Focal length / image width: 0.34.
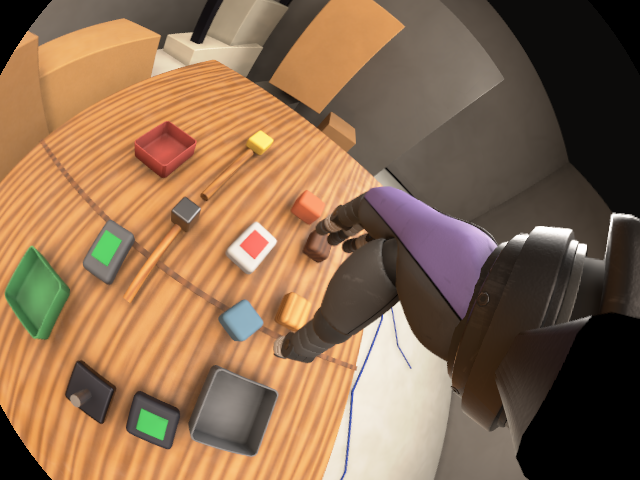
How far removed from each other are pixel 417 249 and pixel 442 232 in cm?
1.0

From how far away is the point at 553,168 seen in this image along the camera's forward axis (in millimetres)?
1779

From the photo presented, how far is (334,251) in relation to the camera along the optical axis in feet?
1.711

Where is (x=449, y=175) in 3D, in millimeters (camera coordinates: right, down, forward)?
(1883, -938, 2670)

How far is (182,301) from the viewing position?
0.279 m

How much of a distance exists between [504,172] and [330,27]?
300.4cm

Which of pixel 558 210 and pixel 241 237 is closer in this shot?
pixel 241 237

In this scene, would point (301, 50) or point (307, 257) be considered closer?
point (307, 257)

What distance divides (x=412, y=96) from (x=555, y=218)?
8.272ft

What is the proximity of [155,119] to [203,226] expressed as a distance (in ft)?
1.037

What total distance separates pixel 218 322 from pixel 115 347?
0.178 m

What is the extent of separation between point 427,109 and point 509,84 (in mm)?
1559

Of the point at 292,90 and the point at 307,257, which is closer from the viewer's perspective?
the point at 307,257

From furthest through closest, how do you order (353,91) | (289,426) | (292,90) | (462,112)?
(462,112)
(353,91)
(292,90)
(289,426)

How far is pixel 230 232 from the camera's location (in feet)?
1.245

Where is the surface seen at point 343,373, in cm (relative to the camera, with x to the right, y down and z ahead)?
(4.9, 27.7, 39.0)

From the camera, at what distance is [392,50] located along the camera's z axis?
3.955 feet

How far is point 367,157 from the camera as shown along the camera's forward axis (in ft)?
6.707

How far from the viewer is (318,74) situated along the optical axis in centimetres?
115.8

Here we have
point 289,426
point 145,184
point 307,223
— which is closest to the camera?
point 289,426

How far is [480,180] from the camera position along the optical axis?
8.270 feet

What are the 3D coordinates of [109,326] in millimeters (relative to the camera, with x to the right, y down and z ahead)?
(-303, 124, 188)

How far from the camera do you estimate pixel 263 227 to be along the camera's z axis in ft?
1.316
